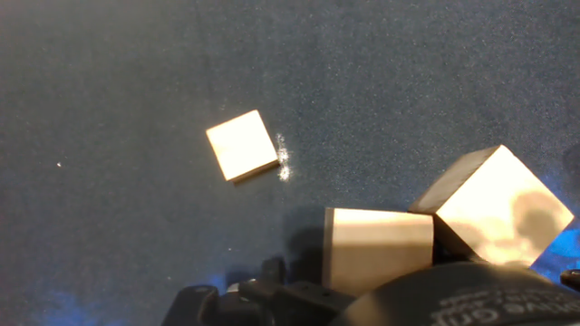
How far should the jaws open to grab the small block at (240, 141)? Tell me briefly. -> The small block at (240, 141) is approximately 0.030 metres in width.
